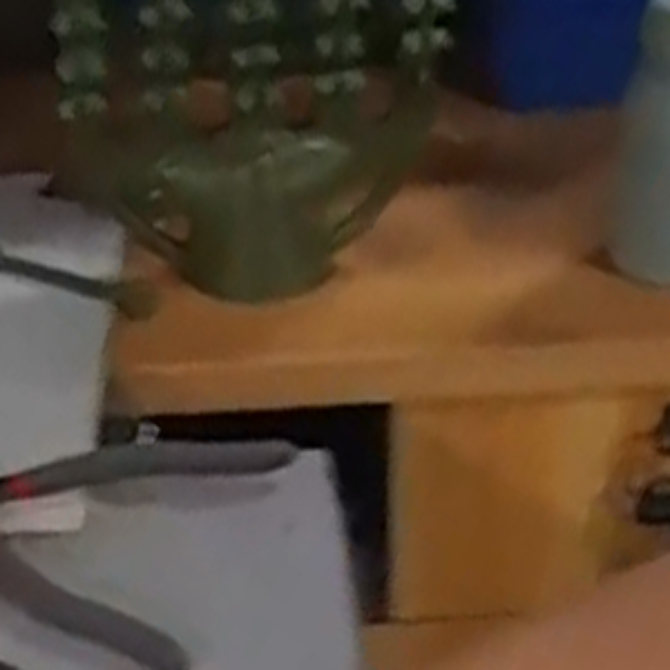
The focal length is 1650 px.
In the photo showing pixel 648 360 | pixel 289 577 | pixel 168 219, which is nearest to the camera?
pixel 289 577

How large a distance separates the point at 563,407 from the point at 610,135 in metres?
0.20

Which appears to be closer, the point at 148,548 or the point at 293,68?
the point at 148,548

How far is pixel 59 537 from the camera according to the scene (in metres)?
0.70

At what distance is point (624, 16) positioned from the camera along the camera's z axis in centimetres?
104.9

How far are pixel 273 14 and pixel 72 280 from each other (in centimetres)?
17.7

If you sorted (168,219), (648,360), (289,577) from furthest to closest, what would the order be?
(168,219) → (648,360) → (289,577)

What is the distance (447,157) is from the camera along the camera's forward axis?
0.98 m

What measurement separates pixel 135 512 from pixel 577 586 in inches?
12.28

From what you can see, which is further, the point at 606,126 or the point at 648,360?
the point at 606,126

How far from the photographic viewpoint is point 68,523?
2.351 ft

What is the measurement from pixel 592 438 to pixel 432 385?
3.77 inches

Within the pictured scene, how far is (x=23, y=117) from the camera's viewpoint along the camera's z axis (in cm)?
110.0

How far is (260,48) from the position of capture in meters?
0.84

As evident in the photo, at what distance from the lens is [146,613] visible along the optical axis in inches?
25.64

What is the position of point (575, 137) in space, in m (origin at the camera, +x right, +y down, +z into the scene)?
(0.136, -0.112, 0.949)

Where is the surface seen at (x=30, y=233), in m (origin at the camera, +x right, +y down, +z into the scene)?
(-0.175, -0.058, 0.945)

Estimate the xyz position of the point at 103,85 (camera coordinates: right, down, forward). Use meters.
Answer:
(-0.116, -0.124, 0.830)

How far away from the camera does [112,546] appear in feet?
2.31

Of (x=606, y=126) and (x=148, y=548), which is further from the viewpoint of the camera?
(x=606, y=126)

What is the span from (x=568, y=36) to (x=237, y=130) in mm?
348

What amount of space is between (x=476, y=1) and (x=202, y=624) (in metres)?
0.70

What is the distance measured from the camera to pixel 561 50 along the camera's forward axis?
1145 millimetres
